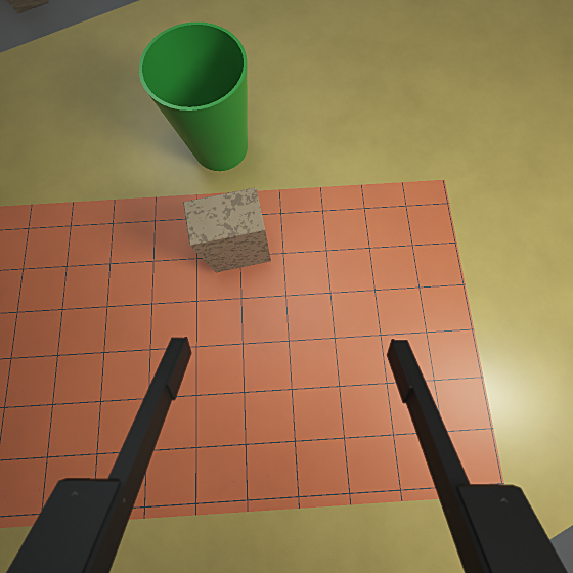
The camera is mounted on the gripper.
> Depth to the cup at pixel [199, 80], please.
11.8in.
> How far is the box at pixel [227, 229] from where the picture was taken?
It's about 9.2in away.
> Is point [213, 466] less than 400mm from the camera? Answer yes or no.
yes
